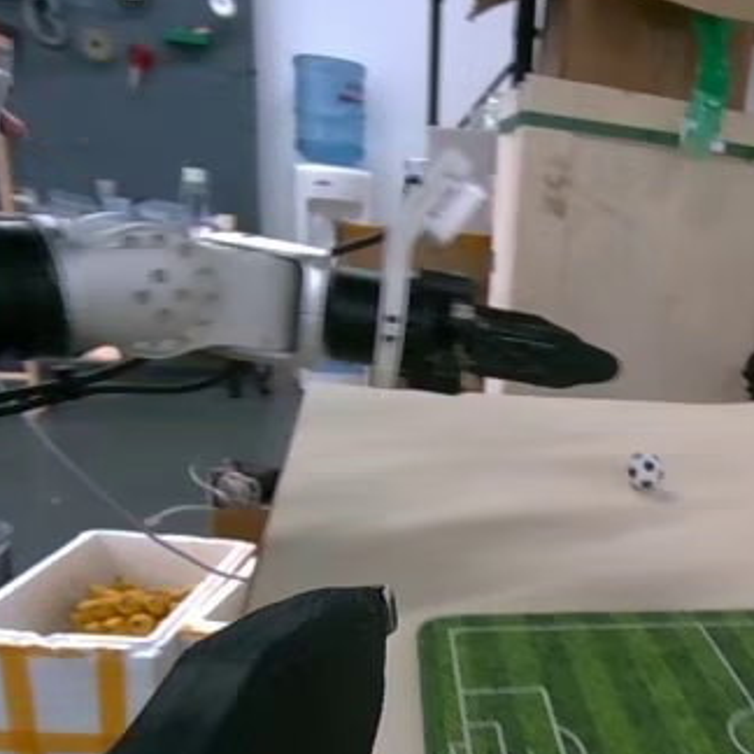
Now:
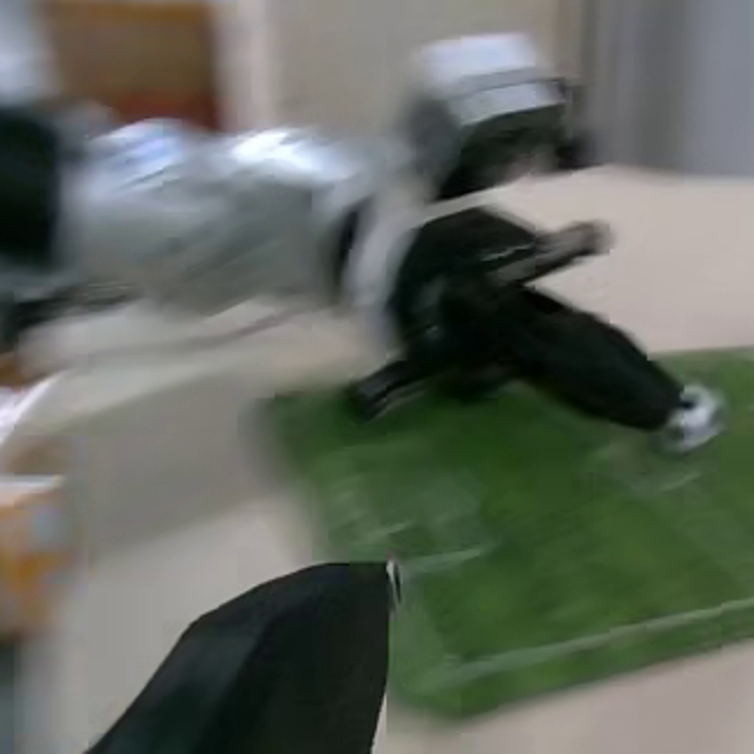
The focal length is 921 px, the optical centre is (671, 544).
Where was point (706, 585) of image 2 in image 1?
out of view
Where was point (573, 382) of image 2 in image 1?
moved
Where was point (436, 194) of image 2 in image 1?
moved
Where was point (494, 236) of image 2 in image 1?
moved
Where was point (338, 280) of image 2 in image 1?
moved
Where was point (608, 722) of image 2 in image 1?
out of view
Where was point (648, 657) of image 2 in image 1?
out of view
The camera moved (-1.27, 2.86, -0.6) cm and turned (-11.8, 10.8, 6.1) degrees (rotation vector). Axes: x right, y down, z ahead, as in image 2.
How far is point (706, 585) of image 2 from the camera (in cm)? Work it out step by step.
Same point in image 1: out of view, so can't triangulate
Estimated depth: about 26.7 cm
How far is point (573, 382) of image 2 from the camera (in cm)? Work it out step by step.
Same point in image 1: it moved, so can't triangulate
Estimated depth: about 31.7 cm
